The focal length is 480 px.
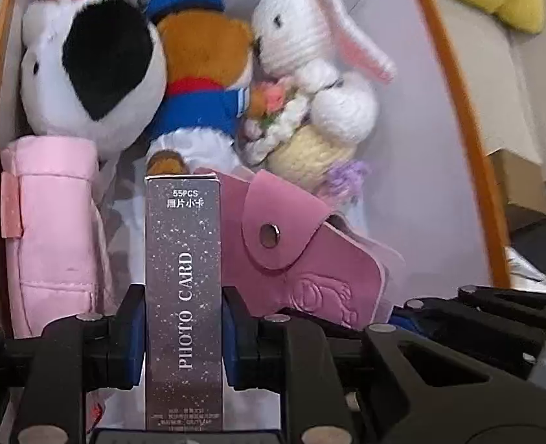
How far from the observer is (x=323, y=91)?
24.0cm

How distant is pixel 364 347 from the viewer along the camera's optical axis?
0.10 m

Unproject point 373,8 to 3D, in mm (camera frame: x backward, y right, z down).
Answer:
(-278, 67, -130)

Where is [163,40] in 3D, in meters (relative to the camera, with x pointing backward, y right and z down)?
(-0.234, -0.055, -0.094)

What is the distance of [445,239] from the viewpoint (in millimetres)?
236

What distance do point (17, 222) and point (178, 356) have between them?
0.07 meters

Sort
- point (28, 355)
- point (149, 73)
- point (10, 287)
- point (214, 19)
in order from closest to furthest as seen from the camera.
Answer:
point (28, 355)
point (10, 287)
point (149, 73)
point (214, 19)

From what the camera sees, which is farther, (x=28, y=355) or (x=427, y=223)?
(x=427, y=223)

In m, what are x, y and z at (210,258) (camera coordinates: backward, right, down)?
(-0.126, -0.016, 0.010)

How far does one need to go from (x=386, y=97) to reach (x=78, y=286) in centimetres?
20.1

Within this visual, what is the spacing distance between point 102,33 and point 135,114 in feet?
0.14

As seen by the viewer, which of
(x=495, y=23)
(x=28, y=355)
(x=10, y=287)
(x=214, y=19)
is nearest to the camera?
(x=28, y=355)

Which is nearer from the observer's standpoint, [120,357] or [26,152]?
[120,357]

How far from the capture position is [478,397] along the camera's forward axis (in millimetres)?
73

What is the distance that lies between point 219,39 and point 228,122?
0.157ft

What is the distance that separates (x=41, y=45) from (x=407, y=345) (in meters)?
0.19

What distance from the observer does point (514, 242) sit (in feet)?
1.16

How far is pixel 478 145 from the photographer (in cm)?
21.4

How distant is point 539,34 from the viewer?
494 millimetres

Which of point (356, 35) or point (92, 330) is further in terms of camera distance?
point (356, 35)

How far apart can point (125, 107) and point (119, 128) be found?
0.033 ft

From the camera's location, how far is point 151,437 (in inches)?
2.49

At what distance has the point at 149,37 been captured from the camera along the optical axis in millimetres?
176
